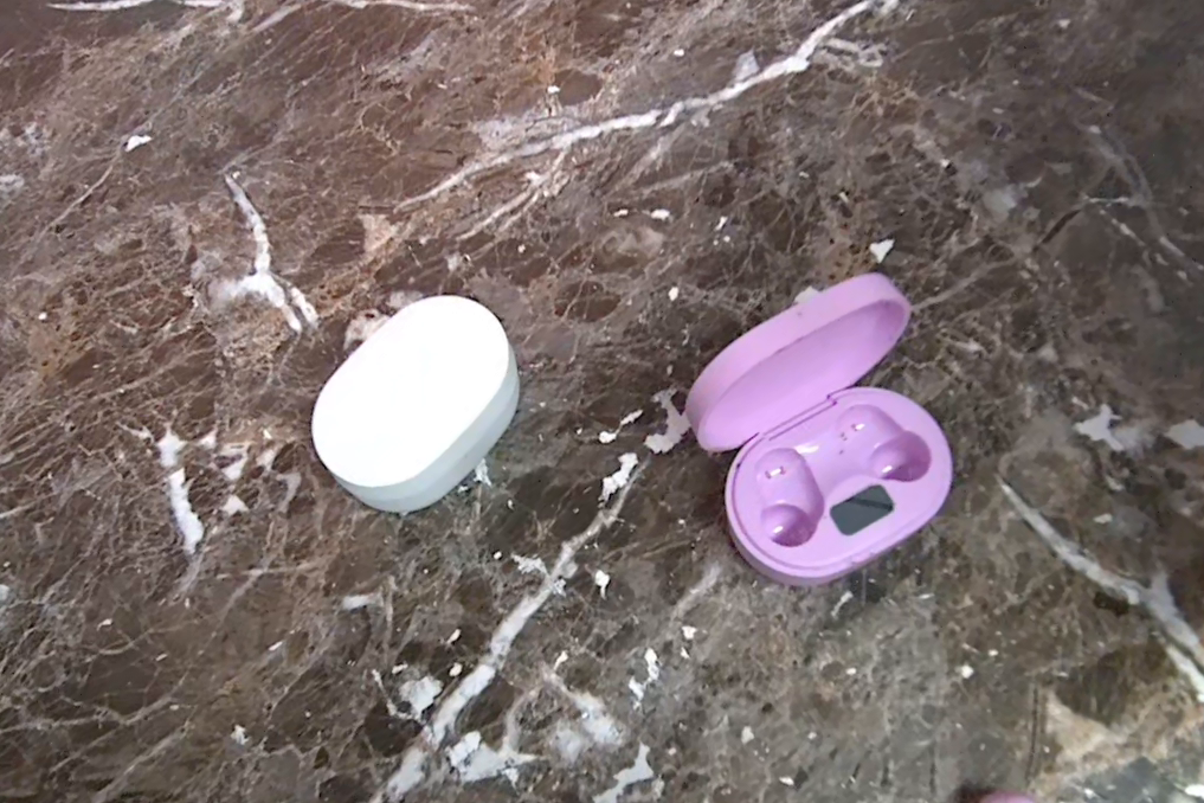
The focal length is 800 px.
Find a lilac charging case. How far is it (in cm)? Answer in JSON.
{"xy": [829, 467], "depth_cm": 20.6}
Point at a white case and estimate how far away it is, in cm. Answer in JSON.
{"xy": [416, 402], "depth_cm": 21.2}
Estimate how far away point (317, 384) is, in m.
0.25
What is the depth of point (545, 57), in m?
0.29
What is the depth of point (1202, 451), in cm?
21.8
